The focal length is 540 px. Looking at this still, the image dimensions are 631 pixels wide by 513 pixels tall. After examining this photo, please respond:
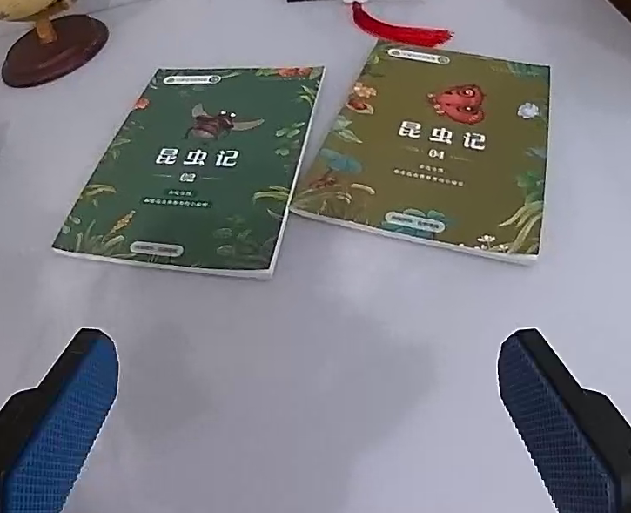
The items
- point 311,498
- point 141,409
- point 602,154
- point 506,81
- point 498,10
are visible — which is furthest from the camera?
point 498,10

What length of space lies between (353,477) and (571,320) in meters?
0.155

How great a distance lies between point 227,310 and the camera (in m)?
0.321

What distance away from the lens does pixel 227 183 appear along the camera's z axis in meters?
0.380

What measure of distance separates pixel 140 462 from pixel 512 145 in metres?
0.328

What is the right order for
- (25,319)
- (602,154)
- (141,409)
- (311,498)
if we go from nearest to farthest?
(311,498)
(141,409)
(25,319)
(602,154)

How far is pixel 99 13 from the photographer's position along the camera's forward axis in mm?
604

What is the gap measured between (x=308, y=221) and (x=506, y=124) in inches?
6.92

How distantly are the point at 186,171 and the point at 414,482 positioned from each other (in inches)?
10.66

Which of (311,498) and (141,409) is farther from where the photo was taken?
(141,409)

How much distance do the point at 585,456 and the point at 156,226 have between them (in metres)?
0.330

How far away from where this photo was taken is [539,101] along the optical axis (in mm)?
406

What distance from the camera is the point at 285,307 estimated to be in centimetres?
31.9

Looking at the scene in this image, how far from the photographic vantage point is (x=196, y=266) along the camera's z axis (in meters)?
0.337

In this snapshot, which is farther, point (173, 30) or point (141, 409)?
point (173, 30)

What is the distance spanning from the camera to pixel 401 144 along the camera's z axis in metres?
0.389

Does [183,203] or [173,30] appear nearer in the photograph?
[183,203]

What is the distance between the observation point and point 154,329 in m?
0.317

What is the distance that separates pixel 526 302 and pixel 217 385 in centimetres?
18.6

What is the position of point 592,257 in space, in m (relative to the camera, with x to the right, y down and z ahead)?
(0.180, 0.005, 0.318)

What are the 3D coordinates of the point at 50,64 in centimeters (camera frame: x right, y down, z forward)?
(-29.1, -20.2, 50.7)

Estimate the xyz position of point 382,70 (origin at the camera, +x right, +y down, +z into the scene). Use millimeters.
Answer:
(60, -163, 450)

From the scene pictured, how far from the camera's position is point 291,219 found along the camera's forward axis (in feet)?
1.178
